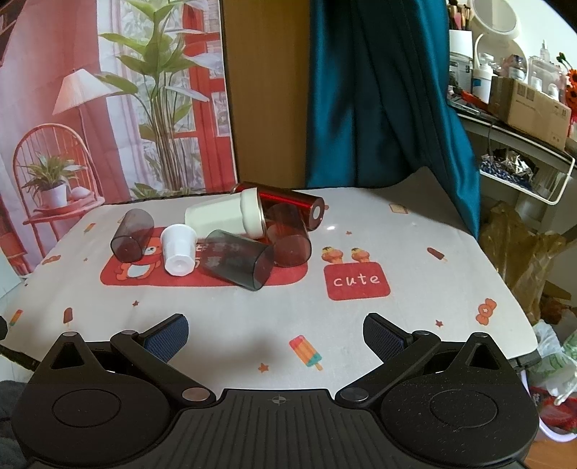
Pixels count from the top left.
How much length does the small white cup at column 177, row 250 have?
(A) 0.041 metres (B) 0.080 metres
B

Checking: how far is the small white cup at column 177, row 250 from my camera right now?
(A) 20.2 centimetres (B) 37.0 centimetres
B

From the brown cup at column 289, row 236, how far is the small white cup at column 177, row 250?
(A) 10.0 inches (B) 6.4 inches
B

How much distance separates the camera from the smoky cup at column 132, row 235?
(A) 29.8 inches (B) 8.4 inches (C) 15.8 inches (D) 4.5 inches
C

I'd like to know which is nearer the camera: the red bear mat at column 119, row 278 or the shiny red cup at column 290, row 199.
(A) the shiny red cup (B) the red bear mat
B

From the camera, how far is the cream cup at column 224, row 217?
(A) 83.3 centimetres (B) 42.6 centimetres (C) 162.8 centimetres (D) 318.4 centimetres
B

